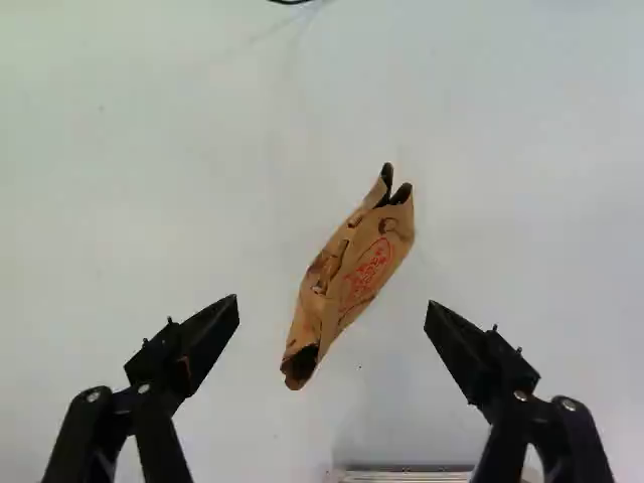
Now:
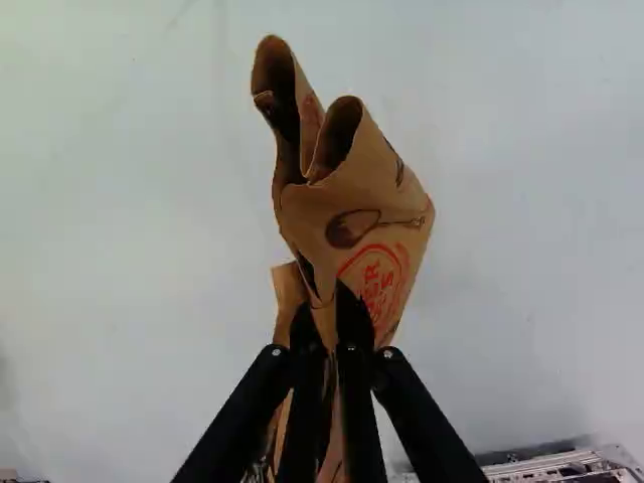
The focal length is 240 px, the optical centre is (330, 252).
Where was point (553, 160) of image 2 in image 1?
[510, 220]
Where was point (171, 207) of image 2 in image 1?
[199, 179]
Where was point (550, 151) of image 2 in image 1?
[509, 213]
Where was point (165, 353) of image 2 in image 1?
[143, 311]
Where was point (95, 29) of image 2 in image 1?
[179, 20]
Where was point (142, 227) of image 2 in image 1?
[164, 189]
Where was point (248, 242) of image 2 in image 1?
[259, 224]
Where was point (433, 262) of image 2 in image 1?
[409, 276]
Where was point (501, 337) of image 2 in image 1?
hidden
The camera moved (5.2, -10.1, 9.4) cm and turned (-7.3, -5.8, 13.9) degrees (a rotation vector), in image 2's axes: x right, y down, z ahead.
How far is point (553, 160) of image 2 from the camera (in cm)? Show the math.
Match in image 1: (510, 220)
Lens distortion: small
Without the rotation = (510, 220) rotated by (7.3, 5.8, -13.9) degrees = (540, 133)
Disparity in y = 133 - 160 = -27 px
Pixels from centre = 133 - 252 = -119 px
Depth = (focal length * move down - pixels from centre * move ahead) / disparity = (240 * (-10.1) - (-119) * 9.4) / (-27) = (-2424 - (-1118.6)) / (-27) = -1305.4 / (-27) = 48.3 cm
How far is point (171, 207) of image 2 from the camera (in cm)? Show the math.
Match in image 1: (199, 179)
Lens distortion: small
Without the rotation = (199, 179) rotated by (7.3, 5.8, -13.9) degrees = (208, 180)
Disparity in x = 208 - 171 = 37 px
Pixels from centre = 208 - 330 = -122 px
Depth = (focal length * move right - pixels from centre * move ahead) / disparity = (240 * 5.2 - (-122) * 9.4) / 37 = (1248 - (-1146.8)) / 37 = 2394.8 / 37 = 64.7 cm
